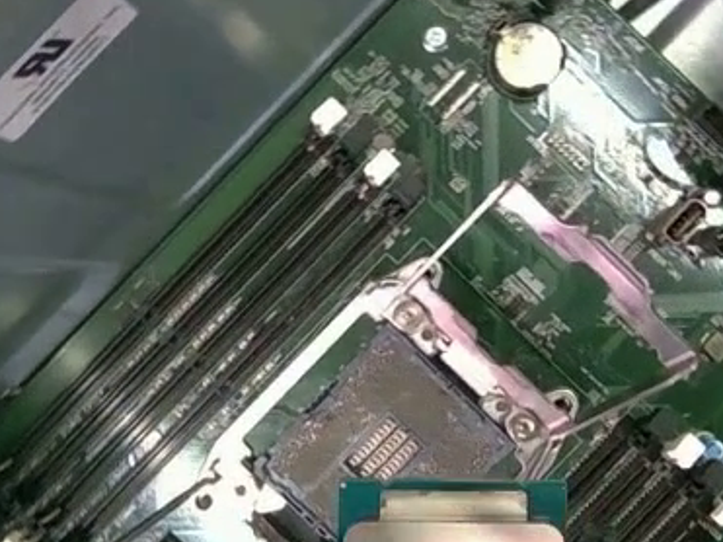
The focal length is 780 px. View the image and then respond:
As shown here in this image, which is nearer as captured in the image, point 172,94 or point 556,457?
point 172,94

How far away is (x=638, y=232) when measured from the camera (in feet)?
0.74

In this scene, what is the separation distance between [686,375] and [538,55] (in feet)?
0.34

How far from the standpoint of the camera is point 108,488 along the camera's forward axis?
23.4cm

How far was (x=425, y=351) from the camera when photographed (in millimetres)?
226

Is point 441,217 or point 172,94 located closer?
point 172,94

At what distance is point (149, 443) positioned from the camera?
0.23 metres

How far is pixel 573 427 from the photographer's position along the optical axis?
0.22m

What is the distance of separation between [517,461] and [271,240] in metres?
0.10

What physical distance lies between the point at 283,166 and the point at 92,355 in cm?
8.0

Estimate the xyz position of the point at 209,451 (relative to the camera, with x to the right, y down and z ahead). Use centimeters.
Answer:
(-4.5, 5.3, 23.2)

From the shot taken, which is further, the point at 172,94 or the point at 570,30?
the point at 570,30

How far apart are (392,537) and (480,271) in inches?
3.93

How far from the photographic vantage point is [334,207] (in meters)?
0.23

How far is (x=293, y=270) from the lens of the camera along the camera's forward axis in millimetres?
228

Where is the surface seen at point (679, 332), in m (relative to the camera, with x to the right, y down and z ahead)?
(0.095, 0.018, 0.224)

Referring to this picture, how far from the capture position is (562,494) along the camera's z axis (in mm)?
153

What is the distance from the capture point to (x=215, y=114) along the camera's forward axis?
19.5 cm

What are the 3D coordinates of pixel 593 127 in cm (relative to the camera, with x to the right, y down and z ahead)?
(6.9, -4.3, 22.7)

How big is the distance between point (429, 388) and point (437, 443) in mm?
16

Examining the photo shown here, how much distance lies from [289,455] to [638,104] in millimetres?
147
